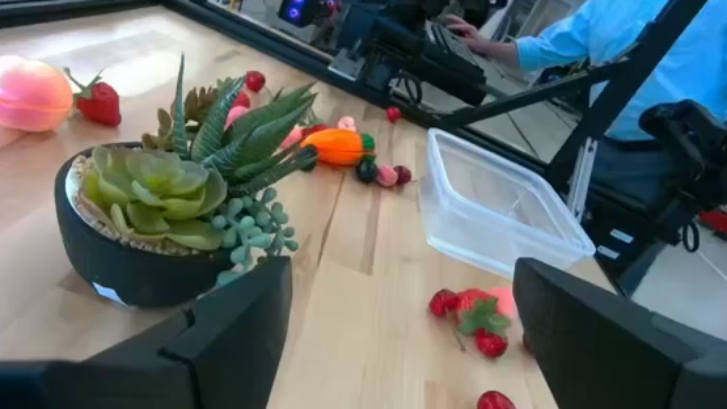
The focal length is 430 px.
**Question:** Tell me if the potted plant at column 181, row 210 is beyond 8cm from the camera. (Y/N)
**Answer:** Y

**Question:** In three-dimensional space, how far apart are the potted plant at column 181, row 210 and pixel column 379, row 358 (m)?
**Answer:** 0.160

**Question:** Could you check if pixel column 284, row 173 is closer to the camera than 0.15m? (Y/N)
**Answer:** N

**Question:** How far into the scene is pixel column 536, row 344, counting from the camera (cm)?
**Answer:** 9.5

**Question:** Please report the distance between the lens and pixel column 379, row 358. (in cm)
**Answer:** 27.2

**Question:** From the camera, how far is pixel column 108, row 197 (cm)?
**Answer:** 17.7

